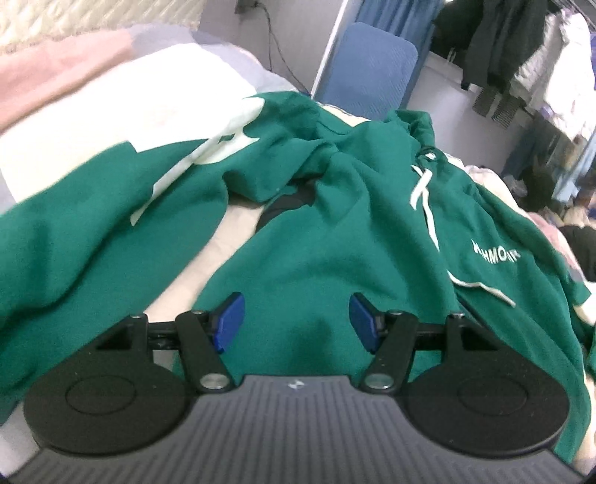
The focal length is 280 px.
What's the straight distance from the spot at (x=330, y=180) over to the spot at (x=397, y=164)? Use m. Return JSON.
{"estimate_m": 0.139}
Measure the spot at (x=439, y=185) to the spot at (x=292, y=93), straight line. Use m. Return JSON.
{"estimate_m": 0.282}
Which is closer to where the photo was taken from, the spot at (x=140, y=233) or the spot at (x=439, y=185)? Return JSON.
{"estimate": "spot at (x=140, y=233)"}
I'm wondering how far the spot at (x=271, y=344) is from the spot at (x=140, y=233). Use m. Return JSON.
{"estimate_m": 0.126}
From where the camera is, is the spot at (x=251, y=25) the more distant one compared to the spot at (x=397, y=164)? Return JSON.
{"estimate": true}
